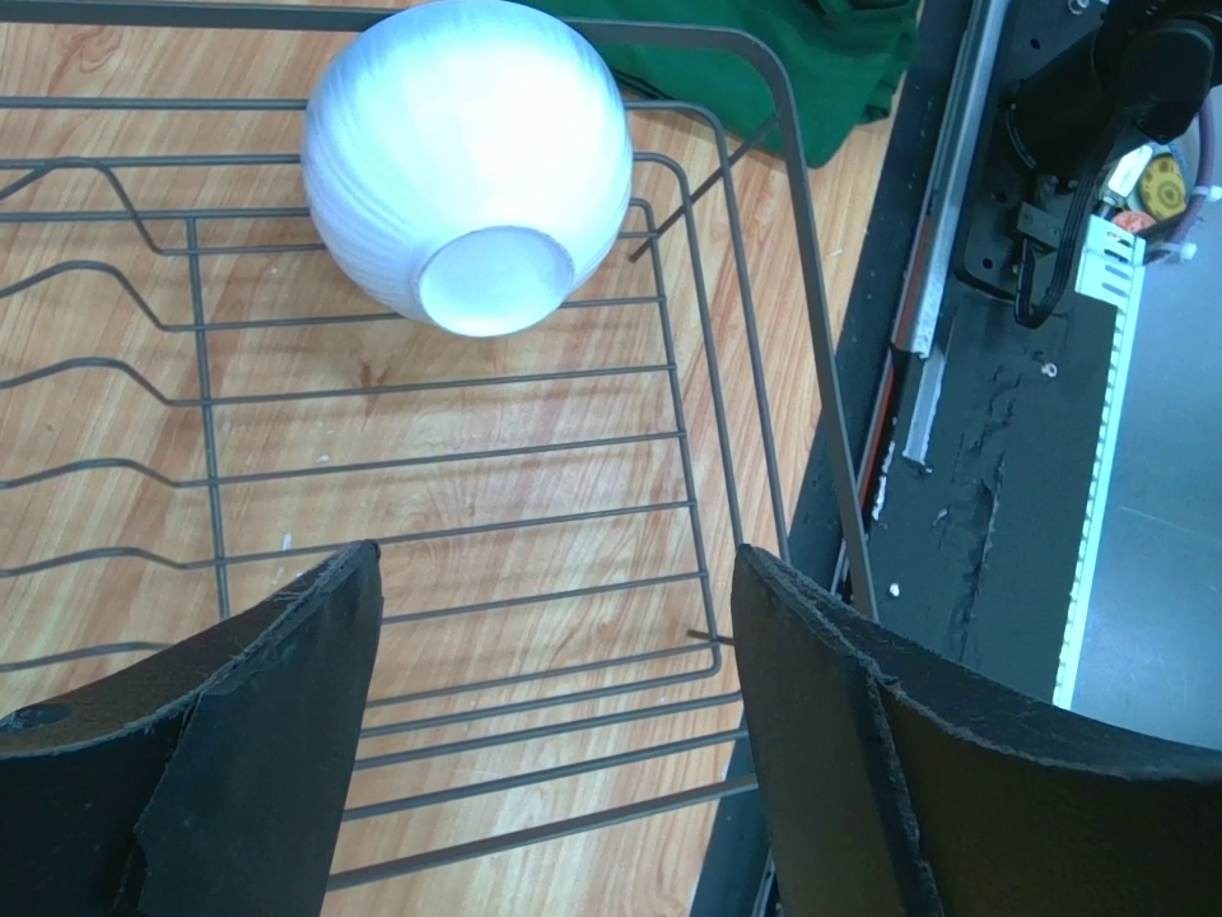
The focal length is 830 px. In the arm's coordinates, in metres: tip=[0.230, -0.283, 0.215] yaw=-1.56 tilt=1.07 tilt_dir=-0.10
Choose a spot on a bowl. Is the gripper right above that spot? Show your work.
Bowl: at (466, 148)
Spot straight below the gripper: (456, 599)
Gap right in the image: about -0.014 m
Gap up in the image: about 0.130 m
Image right, in the arm's axes = (cos(yaw), sin(yaw)) = (cos(-1.56), sin(-1.56)) = (0.011, -1.000)
Image up, in the arm's axes = (-sin(yaw), cos(yaw)) = (1.000, 0.011)
Move = gap right * image right + gap up * image up = -0.014 * (0.011, -1.000) + 0.130 * (1.000, 0.011) = (0.130, 0.015) m
Target = tip + move = (0.230, -0.283) + (0.130, 0.015) = (0.360, -0.268) m
Length of the move = sqrt(0.130^2 + 0.015^2) = 0.131 m
Lined up (within 0.02 m)? 0.131 >= 0.02, so no
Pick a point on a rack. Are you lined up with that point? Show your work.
Rack: at (93, 409)
Spot straight below the gripper: (456, 599)
Gap right in the image: about -0.147 m
Gap up in the image: about 0.071 m
Image right, in the arm's axes = (cos(yaw), sin(yaw)) = (cos(-1.56), sin(-1.56)) = (0.011, -1.000)
Image up, in the arm's axes = (-sin(yaw), cos(yaw)) = (1.000, 0.011)
Move = gap right * image right + gap up * image up = -0.147 * (0.011, -1.000) + 0.071 * (1.000, 0.011) = (0.069, 0.148) m
Target = tip + move = (0.230, -0.283) + (0.069, 0.148) = (0.299, -0.135) m
Length of the move = sqrt(0.069^2 + 0.148^2) = 0.163 m
Lined up (within 0.02 m)? 0.163 >= 0.02, so no
